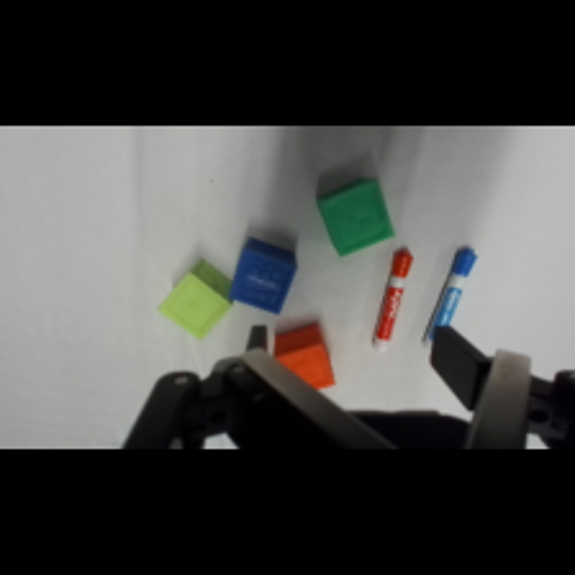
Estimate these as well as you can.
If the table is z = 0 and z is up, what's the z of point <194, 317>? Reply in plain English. It's 51 millimetres up.
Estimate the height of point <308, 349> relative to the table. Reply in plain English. Its height is 49 millimetres.
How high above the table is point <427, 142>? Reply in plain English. It's 0 millimetres up.
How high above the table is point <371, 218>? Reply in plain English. Its height is 51 millimetres.
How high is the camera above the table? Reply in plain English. It's 350 millimetres up.
